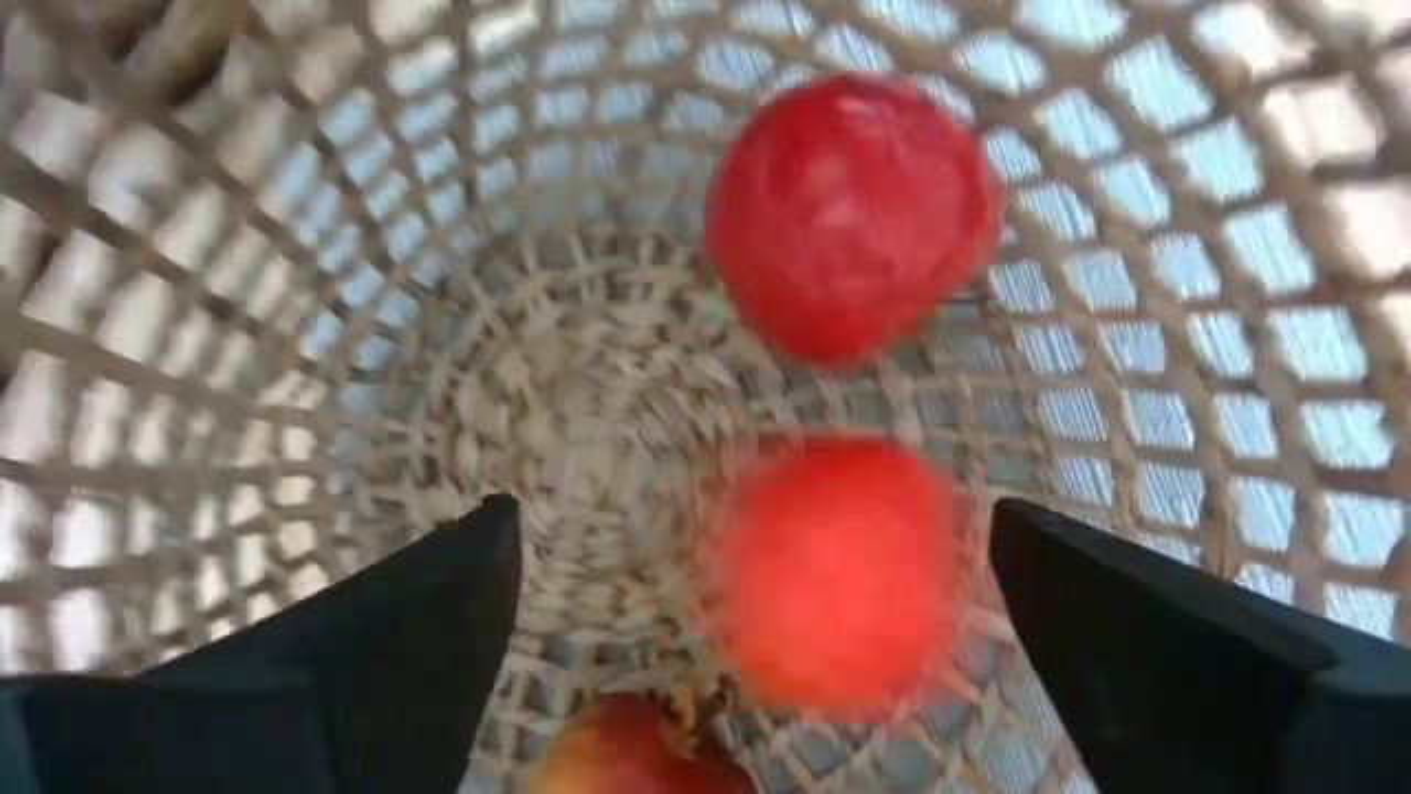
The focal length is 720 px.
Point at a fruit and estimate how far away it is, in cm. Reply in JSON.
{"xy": [854, 206], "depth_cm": 16.1}
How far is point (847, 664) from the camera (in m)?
0.16
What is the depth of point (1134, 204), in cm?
18.7
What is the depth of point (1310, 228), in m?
0.15
